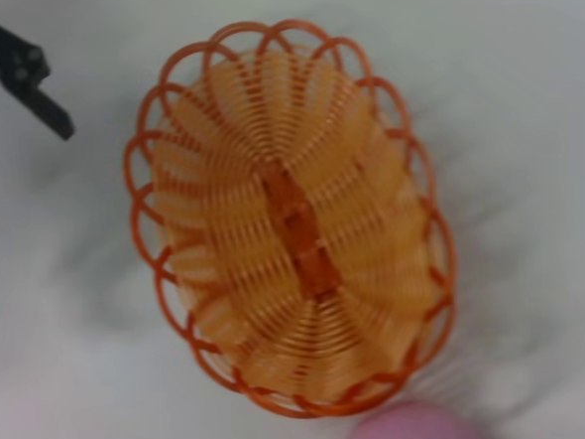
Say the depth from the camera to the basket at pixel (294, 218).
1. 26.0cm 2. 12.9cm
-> 1
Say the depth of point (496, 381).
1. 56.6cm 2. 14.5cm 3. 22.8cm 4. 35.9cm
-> 3
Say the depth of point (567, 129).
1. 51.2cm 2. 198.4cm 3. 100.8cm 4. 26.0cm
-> 4
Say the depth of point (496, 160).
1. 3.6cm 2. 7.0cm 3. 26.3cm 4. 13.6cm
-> 3
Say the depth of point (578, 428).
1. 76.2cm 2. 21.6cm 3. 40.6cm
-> 2
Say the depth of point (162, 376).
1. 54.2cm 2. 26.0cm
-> 2
